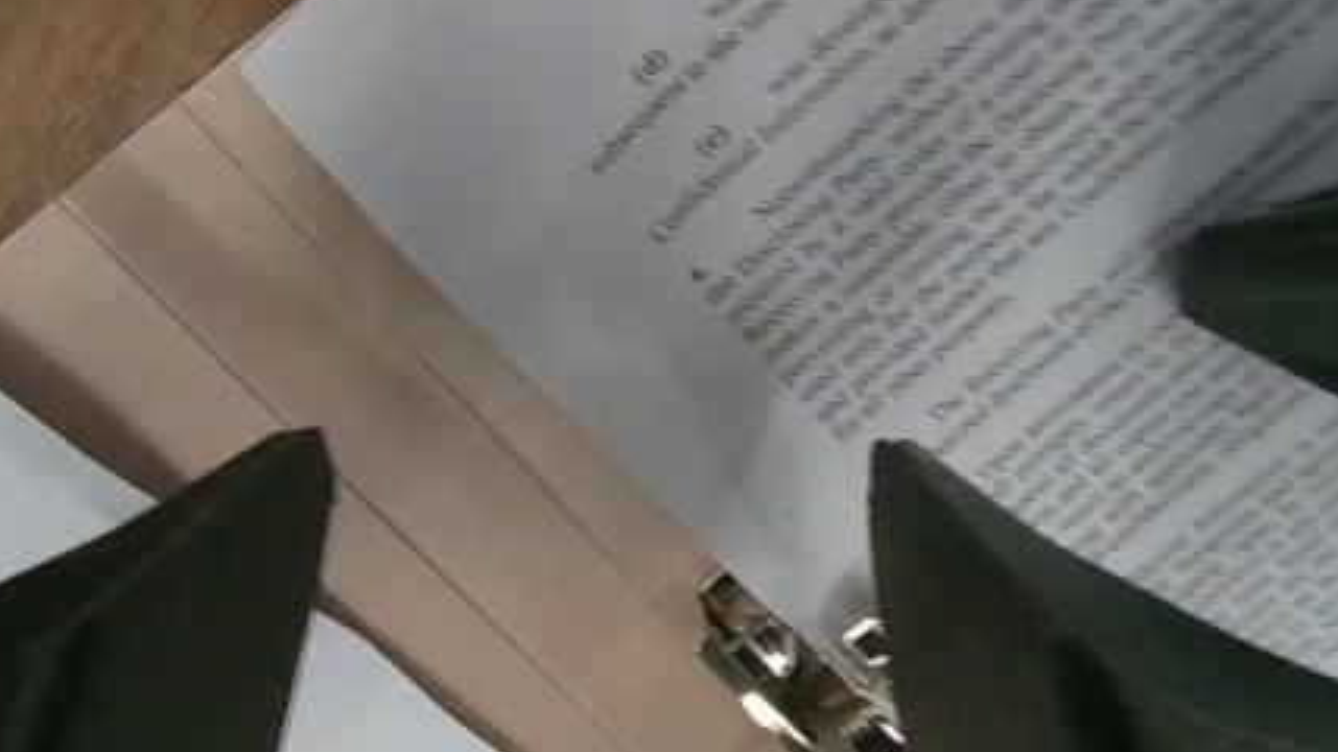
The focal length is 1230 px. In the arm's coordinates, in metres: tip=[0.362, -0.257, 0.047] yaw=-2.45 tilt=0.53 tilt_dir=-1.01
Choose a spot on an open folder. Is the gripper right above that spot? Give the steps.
Open folder: at (424, 440)
Going straight down, the gripper lands at: (588, 375)
Offset right in the image ≈ -0.023 m
Offset up in the image ≈ -0.009 m
Image right, in the arm's axes = (cos(yaw), sin(yaw)) = (cos(-2.45), sin(-2.45)) = (-0.770, -0.638)
Image up, in the arm's axes = (-sin(yaw), cos(yaw)) = (0.638, -0.770)
Move = offset right * image right + offset up * image up = -0.023 * (-0.770, -0.638) + (-0.009) * (0.638, -0.770) = (0.012, 0.022) m
Target = tip + move = (0.362, -0.257) + (0.012, 0.022) = (0.374, -0.235) m
Length of the move = sqrt(0.012^2 + 0.022^2) = 0.025 m
Lined up (within 0.02 m)? 0.025 >= 0.02, so no
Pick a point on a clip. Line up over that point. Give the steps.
Clip: at (784, 665)
Going straight down, the gripper lands at: (588, 375)
Offset right in the image ≈ 0.030 m
Offset up in the image ≈ -0.051 m
Image right, in the arm's axes = (cos(yaw), sin(yaw)) = (cos(-2.45), sin(-2.45)) = (-0.770, -0.638)
Image up, in the arm's axes = (-sin(yaw), cos(yaw)) = (0.638, -0.770)
Move = offset right * image right + offset up * image up = 0.030 * (-0.770, -0.638) + (-0.051) * (0.638, -0.770) = (-0.056, 0.020) m
Target = tip + move = (0.362, -0.257) + (-0.056, 0.020) = (0.306, -0.237) m
Length of the move = sqrt((-0.056)^2 + 0.020^2) = 0.059 m
Lined up before moving (within 0.02 m)? 0.059 >= 0.02, so no
